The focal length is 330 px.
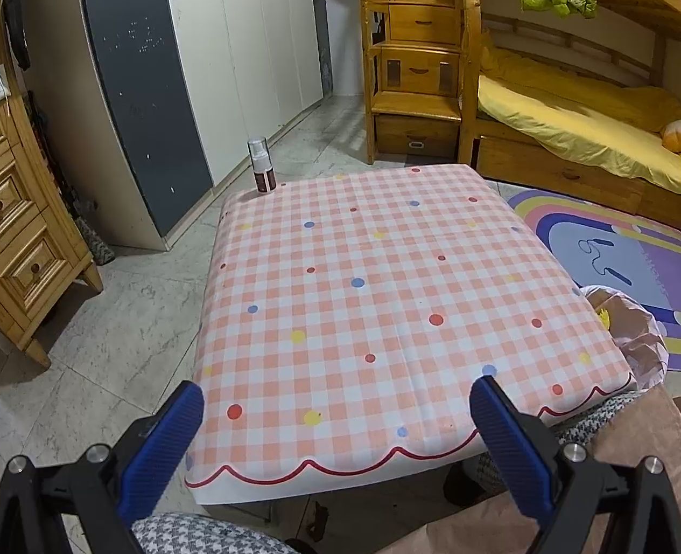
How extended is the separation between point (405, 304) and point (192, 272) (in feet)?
3.011

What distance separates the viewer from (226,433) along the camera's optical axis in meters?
0.253

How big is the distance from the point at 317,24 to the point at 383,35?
676 mm

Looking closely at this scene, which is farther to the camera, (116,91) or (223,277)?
(116,91)

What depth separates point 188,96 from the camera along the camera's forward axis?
1058 mm

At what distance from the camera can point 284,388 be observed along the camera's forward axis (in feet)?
0.929

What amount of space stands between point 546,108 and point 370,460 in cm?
159.9

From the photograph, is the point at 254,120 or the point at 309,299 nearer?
the point at 309,299

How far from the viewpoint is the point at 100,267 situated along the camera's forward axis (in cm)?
113.8

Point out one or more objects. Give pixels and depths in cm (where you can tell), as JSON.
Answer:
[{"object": "small spray bottle", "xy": [262, 167], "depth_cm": 51.1}, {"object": "pink checked cloth", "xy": [380, 307], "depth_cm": 34.4}, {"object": "pale bag", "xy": [639, 339]}]

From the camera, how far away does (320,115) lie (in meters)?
2.187

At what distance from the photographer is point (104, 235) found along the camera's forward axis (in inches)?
45.88

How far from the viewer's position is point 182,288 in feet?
3.306

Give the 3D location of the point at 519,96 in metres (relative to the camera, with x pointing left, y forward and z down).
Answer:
(-0.864, 1.260, -0.883)

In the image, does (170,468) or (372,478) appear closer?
(170,468)

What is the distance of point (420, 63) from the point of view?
1.393m

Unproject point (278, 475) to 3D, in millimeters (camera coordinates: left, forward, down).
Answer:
(49, 226, 156)

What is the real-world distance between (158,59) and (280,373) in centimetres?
117.2
